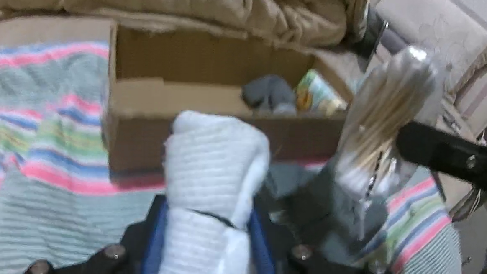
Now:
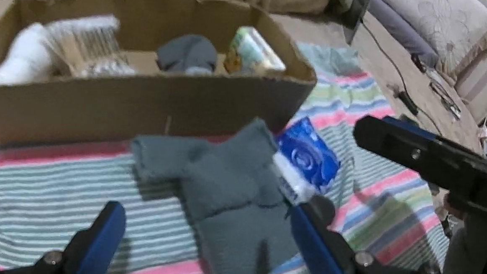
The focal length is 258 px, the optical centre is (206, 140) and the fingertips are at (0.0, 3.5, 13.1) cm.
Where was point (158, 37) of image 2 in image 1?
[241, 75]
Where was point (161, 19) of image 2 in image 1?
[245, 59]
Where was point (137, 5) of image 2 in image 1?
[228, 47]
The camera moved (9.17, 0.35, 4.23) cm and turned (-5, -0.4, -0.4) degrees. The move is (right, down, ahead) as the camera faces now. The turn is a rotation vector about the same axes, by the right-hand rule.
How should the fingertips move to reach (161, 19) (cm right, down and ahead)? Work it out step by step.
In image 1: (245, 59)
Lens distortion: too large to triangulate
Depth by eye: about 23.0 cm
Right of the camera: about -4.3 cm
Down from the camera: about -11.9 cm
From the fingertips = (right, down, depth) - fingertips = (-4.3, -11.9, 23.0) - (0.0, 3.5, 13.1) = (-4.3, -15.4, 9.9) cm
Between the fingers? no
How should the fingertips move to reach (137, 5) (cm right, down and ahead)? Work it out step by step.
In image 1: (228, 47)
Lens distortion: too large to triangulate
Depth by eye: about 21.2 cm
Right of the camera: about -6.4 cm
Down from the camera: about -12.6 cm
From the fingertips = (right, down, depth) - fingertips = (-6.4, -12.6, 21.2) - (0.0, 3.5, 13.1) = (-6.4, -16.1, 8.1) cm
Between the fingers? no
